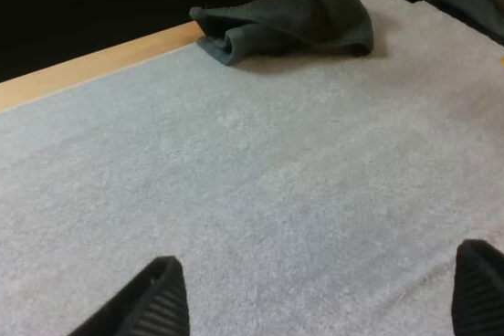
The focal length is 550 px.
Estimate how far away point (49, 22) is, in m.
0.713
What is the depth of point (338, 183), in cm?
56.4
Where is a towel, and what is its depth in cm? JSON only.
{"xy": [291, 21], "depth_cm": 69.9}
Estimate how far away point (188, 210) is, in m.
0.526
